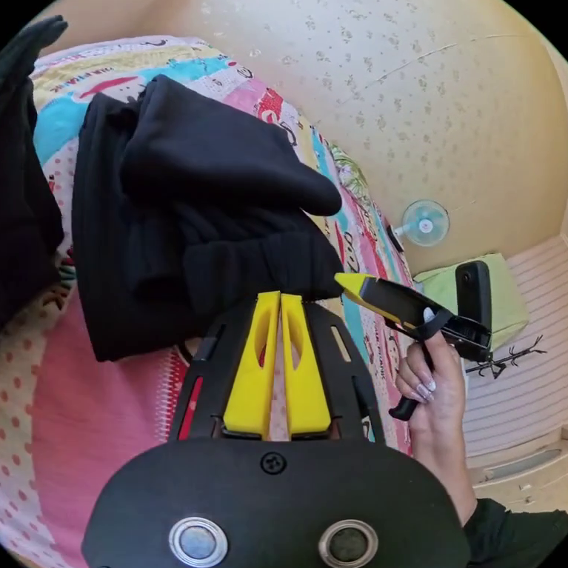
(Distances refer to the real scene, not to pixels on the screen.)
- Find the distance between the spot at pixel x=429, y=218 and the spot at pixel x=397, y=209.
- 0.34 metres
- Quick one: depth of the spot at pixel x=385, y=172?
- 1.33 metres
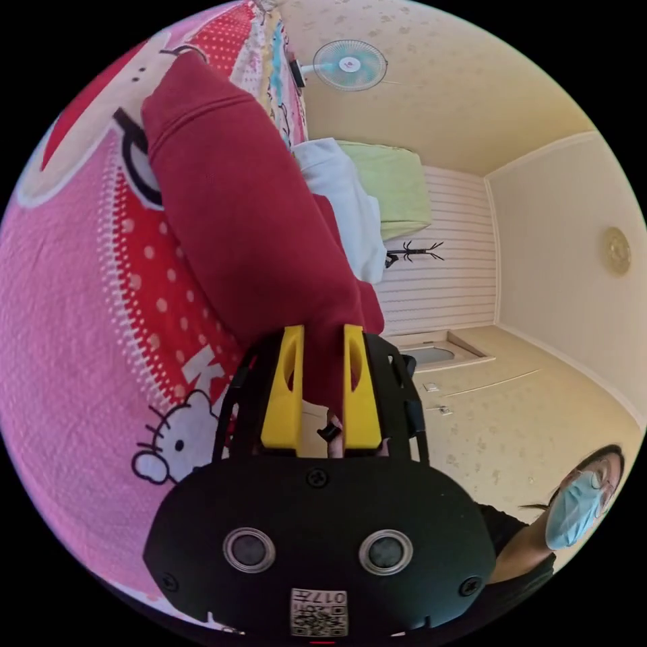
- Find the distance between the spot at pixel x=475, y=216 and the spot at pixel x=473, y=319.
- 1.37 metres
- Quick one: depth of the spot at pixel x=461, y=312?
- 2.14 metres
